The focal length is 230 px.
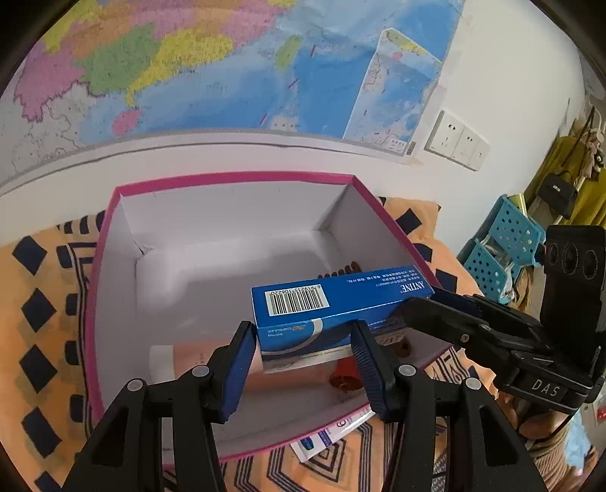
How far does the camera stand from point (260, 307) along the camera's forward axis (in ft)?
0.365

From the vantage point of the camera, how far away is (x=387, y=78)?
22.1cm

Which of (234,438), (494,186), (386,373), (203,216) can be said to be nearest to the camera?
(386,373)

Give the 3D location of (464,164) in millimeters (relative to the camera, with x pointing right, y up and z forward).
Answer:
(368, 233, 405)

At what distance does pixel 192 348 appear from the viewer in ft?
0.581

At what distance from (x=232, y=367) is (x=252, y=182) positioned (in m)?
0.211

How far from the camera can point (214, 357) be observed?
0.086 metres

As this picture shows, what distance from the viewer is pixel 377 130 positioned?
0.948ft

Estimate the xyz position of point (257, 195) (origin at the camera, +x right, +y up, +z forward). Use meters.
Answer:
(-0.054, 0.082, 0.260)

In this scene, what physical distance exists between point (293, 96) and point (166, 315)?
11.08 inches

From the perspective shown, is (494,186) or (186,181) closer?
(186,181)

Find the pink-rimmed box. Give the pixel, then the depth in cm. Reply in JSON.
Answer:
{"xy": [113, 212], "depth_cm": 15.9}

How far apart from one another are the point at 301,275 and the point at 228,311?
0.104 meters

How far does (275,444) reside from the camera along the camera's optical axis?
0.093 meters

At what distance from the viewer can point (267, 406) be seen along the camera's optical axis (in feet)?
0.624

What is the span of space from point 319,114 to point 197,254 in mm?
233

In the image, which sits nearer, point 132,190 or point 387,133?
point 132,190

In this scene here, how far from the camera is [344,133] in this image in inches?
10.96
